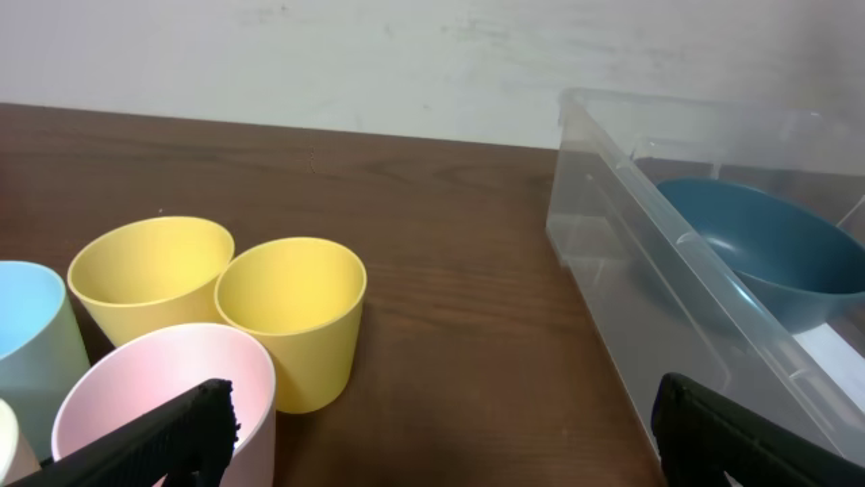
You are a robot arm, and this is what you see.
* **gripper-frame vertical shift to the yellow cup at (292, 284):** Down: 7.1 cm
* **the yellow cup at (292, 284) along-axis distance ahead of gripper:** 16.4 cm
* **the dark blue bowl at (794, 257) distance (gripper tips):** 42.7 cm
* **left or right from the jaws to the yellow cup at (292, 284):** Left
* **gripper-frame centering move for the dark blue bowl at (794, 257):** Right: 31.5 cm / down: 10.6 cm
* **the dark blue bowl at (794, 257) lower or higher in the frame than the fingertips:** Higher
